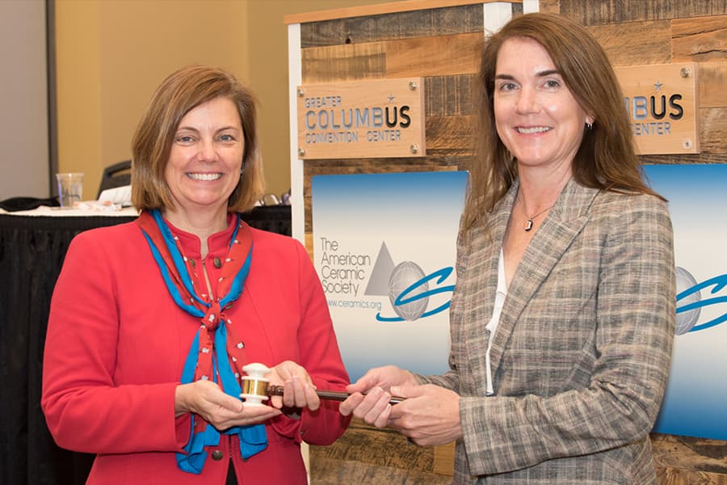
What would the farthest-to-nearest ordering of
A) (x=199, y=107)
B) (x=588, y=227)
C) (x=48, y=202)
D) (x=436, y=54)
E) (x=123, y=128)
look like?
(x=123, y=128), (x=48, y=202), (x=436, y=54), (x=199, y=107), (x=588, y=227)

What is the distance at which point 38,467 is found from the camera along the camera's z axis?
340 centimetres

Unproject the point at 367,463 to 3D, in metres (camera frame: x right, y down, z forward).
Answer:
(0.01, 0.67, 2.76)

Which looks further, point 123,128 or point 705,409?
point 123,128

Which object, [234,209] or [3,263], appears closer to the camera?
[234,209]

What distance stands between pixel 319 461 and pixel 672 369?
3.67 ft

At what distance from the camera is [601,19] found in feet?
7.80

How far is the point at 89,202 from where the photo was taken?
156 inches

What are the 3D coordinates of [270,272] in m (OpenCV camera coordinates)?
(-0.21, 0.07, 2.08)

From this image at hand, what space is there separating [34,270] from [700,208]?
2401 mm

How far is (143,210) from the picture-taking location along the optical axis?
2082 millimetres

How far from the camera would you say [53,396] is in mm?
1847

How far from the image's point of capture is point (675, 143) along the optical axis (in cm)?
228

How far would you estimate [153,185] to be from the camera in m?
2.02

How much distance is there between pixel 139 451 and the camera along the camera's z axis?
1851mm

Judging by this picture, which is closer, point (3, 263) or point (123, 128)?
point (3, 263)

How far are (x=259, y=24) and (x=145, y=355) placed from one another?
552cm

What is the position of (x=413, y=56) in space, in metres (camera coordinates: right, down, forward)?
(0.14, -0.54, 2.65)

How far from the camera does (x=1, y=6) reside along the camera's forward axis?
5.92 meters

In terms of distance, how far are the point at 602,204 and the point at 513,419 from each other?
17.1 inches

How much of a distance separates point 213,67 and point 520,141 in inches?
29.2

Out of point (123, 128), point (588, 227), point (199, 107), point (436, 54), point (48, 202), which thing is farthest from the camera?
point (123, 128)

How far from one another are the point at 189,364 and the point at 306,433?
32 centimetres
